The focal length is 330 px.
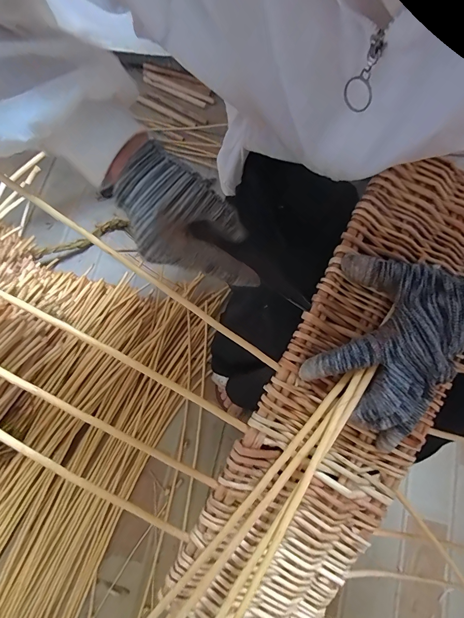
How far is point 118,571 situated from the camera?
2.227 ft

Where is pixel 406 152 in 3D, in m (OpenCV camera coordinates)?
(0.116, -0.104, 0.222)

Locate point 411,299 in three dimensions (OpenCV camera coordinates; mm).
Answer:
(136, -7, 253)

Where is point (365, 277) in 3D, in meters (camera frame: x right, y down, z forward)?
(0.105, -0.025, 0.263)

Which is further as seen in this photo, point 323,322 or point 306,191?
point 306,191

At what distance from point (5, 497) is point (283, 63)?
0.823 m

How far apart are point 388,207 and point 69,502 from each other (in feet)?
2.596

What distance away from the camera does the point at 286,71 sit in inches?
8.56

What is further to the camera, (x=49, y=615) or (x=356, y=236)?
(x=49, y=615)

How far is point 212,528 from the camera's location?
0.275 m

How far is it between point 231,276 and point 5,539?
0.754 metres

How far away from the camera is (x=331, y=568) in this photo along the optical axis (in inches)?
11.76

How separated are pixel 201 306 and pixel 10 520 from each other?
1.871 ft

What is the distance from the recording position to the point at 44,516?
2.237 feet

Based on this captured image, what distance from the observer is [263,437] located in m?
0.272

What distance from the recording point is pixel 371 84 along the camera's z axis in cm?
20.6

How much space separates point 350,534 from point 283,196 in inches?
13.26

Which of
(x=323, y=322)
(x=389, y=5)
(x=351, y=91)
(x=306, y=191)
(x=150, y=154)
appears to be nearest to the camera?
(x=389, y=5)

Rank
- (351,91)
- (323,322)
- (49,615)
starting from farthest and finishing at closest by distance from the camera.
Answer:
(49,615), (323,322), (351,91)

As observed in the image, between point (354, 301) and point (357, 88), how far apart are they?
154mm

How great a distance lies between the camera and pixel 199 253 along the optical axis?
0.835 feet

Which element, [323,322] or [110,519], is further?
[110,519]

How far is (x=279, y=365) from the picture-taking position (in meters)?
0.276
